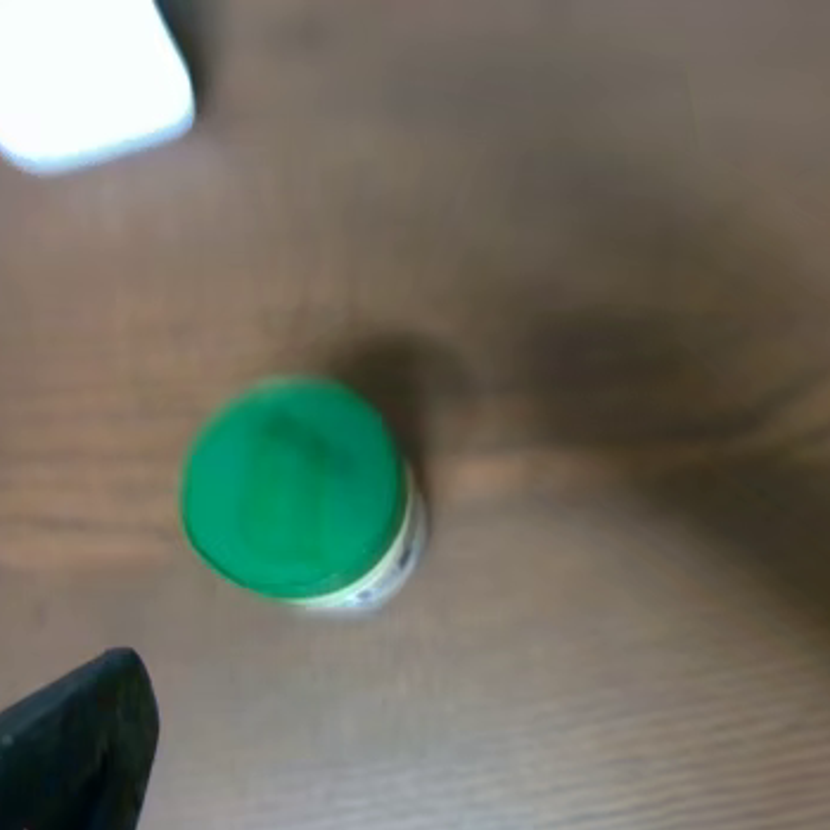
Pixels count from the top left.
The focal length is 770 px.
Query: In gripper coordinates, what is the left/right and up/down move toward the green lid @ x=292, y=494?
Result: The alignment correction needed for the green lid @ x=292, y=494 in the tool frame is 6.9 cm to the left and 4.1 cm down.
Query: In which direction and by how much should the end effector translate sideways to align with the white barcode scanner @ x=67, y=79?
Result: For the white barcode scanner @ x=67, y=79: 19.8 cm to the left.
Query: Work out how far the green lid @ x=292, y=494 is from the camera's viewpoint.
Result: Roughly 22.4 cm.
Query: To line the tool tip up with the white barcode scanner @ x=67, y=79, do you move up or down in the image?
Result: Up.
